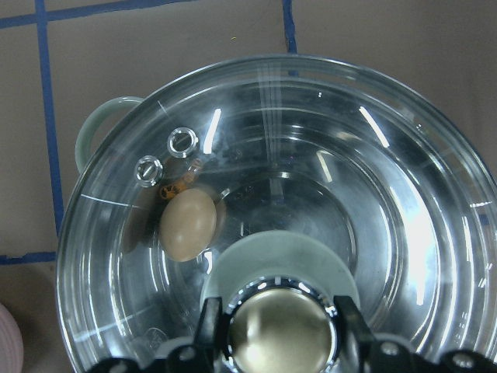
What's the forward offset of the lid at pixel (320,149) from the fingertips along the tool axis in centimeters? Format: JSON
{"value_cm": 10.4}
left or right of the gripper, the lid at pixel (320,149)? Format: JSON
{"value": "right"}
